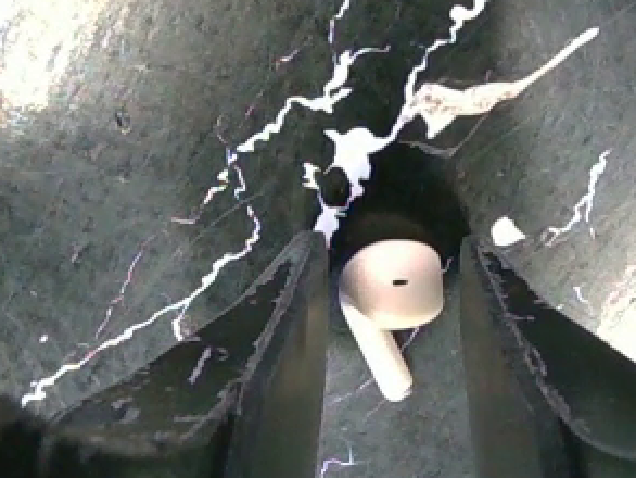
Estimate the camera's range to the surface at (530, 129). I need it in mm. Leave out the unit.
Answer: 145
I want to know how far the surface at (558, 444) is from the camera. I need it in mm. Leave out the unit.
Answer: 61
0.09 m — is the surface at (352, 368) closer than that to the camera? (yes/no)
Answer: No
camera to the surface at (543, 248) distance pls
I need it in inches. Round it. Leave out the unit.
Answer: 6
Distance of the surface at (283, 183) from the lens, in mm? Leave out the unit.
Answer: 150
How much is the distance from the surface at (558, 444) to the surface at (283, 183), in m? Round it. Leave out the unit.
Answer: 0.10
